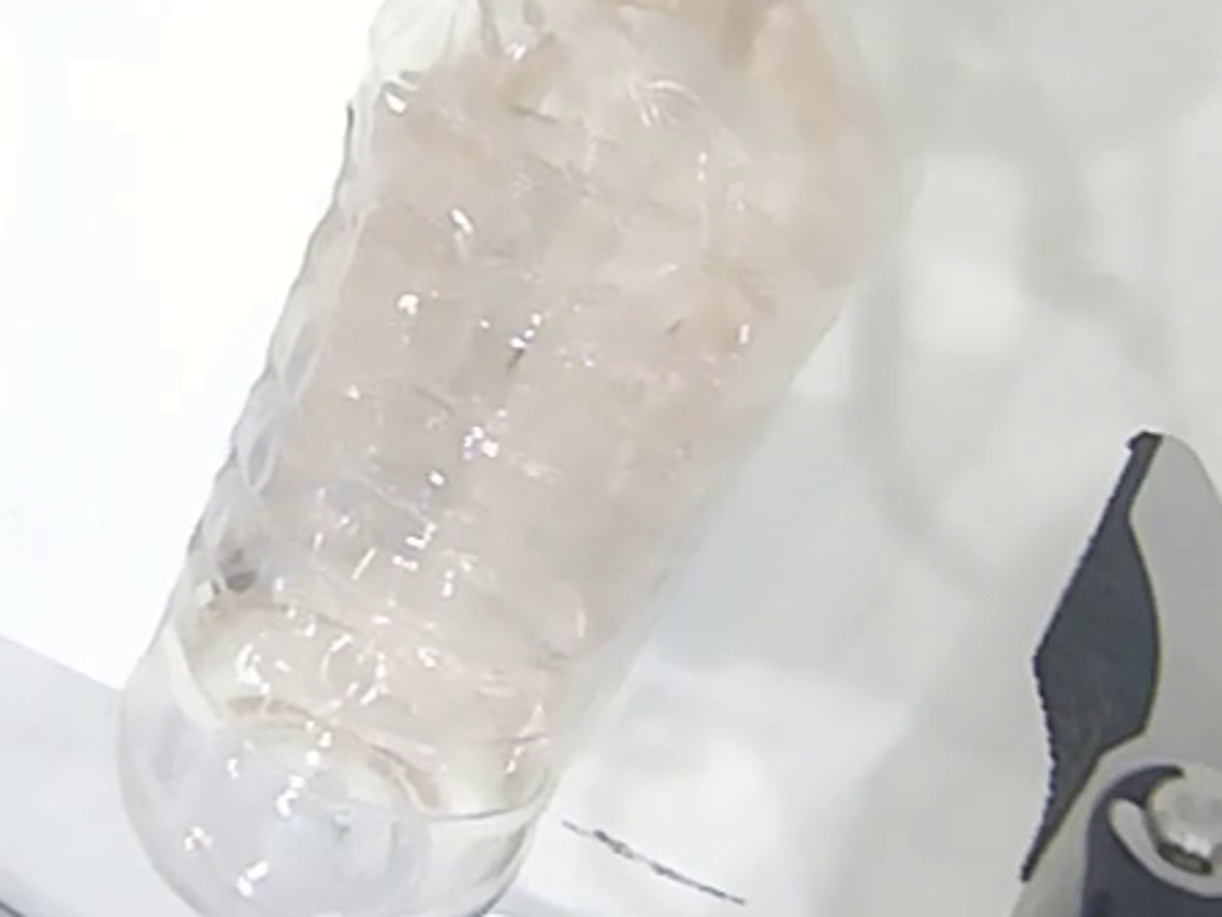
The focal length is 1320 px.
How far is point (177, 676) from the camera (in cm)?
18.4
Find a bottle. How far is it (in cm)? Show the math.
Location: (615, 161)
Edges: (337, 195), (770, 412)
Size in the image = √((770 − 337)² + (412 − 195)²) = 484 px
Real size ≈ 6.1 cm
Distance = focal length × real size / size in the image = 1320 × 6.1 / 484 = 16.6 cm
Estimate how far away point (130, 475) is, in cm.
24.1
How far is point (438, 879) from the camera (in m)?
0.188
